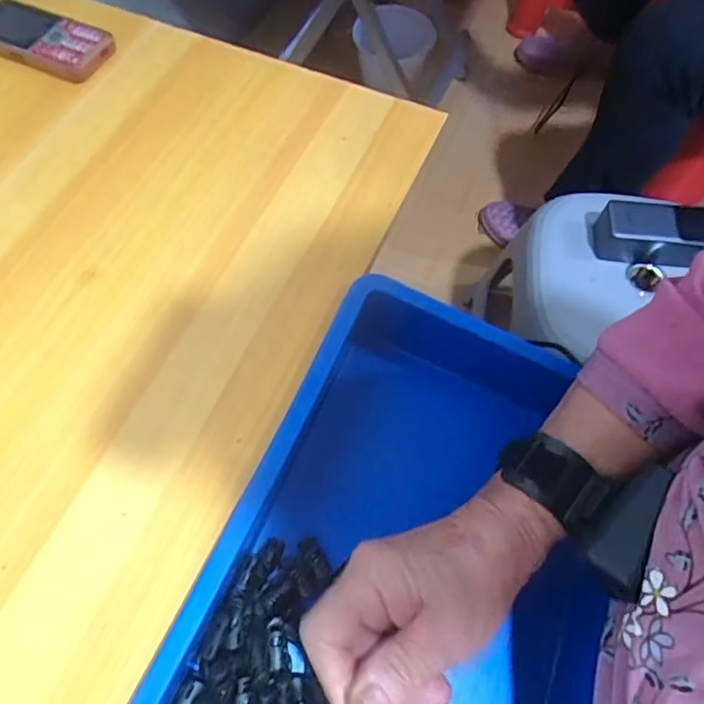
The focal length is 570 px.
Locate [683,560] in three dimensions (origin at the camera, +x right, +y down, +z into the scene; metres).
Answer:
(0.156, 0.097, 0.276)

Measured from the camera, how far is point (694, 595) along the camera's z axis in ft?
0.87

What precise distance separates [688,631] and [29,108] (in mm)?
596

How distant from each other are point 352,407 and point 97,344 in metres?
0.19

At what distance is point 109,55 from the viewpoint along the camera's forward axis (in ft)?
1.69

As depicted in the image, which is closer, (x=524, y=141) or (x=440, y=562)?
(x=440, y=562)

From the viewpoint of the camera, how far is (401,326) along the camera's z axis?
0.43m

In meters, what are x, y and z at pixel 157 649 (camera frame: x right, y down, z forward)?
(-0.108, 0.164, 0.325)

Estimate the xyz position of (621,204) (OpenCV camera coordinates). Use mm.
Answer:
(309, -171, 649)

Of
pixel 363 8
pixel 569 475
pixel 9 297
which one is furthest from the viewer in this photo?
pixel 363 8

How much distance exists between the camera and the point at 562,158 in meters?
1.27

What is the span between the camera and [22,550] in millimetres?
338

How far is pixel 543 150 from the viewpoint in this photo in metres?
1.24

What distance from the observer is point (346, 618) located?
29.4 centimetres

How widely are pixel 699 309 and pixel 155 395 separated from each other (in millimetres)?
338

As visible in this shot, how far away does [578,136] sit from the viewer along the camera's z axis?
1.22 metres

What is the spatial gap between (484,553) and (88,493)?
0.766 feet

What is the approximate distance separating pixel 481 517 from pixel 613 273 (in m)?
0.48

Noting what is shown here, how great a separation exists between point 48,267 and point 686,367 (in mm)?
429

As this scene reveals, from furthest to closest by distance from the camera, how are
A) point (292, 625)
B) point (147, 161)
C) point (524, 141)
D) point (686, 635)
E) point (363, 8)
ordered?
point (524, 141) → point (363, 8) → point (147, 161) → point (292, 625) → point (686, 635)

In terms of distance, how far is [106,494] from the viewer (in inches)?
13.79

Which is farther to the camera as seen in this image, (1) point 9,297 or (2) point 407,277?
(2) point 407,277

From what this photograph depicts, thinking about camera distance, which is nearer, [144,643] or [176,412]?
[144,643]
